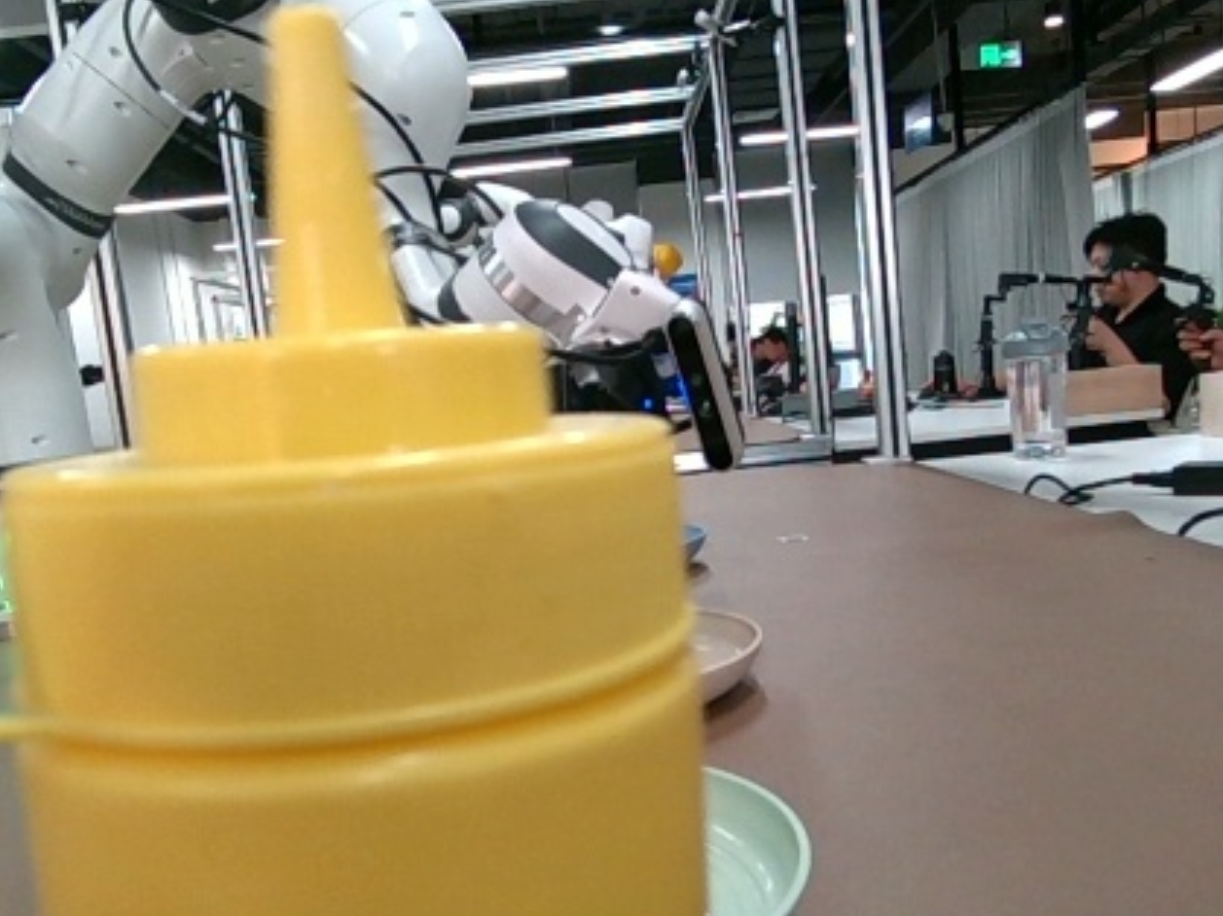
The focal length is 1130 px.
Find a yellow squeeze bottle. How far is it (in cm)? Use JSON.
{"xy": [363, 783], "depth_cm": 8.8}
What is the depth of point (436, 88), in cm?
81.9
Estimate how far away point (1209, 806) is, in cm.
39.6
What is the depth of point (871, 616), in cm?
73.1
